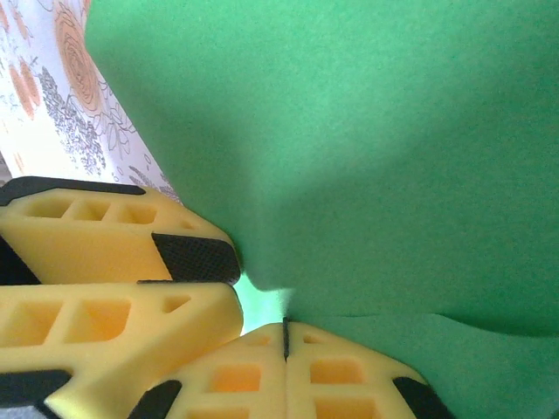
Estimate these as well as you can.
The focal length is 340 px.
1. Taking 210 mm as the threshold, is the spot at [86, 251] beyond it from the camera?
(a) Yes
(b) No
b
2. Work out how far the spot at [3, 175] is from the camera's viewpoint.
(a) 534 mm
(b) 1210 mm
(c) 804 mm
a
3. Depth to the spot at [65, 146], please.
(a) 415 mm
(b) 206 mm
(c) 839 mm
b
